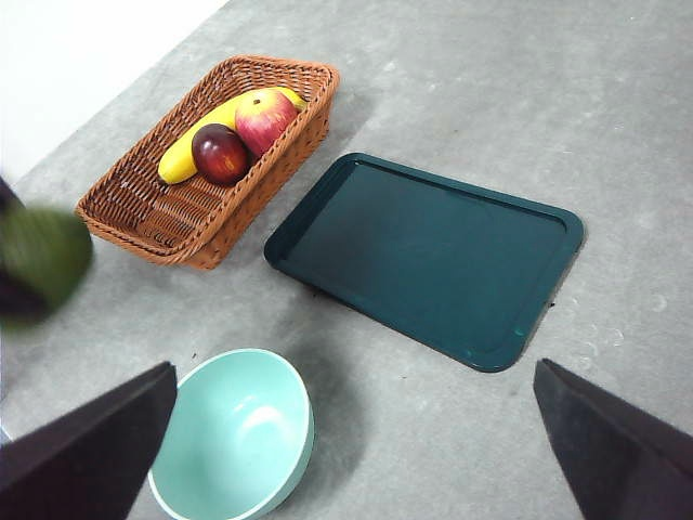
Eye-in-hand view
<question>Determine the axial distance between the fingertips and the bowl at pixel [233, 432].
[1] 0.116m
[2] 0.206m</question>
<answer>2</answer>
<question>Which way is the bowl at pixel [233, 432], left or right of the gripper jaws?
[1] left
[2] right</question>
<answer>1</answer>
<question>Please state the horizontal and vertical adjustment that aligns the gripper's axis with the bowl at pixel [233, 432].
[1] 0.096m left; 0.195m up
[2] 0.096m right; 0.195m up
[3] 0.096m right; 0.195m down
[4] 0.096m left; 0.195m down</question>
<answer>4</answer>
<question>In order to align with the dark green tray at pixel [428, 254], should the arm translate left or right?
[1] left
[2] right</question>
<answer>2</answer>
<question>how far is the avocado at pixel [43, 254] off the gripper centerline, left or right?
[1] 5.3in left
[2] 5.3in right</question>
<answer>1</answer>
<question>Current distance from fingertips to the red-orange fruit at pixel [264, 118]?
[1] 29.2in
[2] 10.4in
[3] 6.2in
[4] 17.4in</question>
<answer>4</answer>
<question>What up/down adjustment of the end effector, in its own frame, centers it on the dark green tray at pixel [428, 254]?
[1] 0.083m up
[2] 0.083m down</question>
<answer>2</answer>
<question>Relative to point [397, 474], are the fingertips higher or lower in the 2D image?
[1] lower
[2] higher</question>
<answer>2</answer>
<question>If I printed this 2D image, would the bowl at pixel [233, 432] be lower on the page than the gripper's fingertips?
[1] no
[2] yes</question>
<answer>2</answer>
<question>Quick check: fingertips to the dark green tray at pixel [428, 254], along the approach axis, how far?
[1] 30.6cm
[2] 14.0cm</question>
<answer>1</answer>
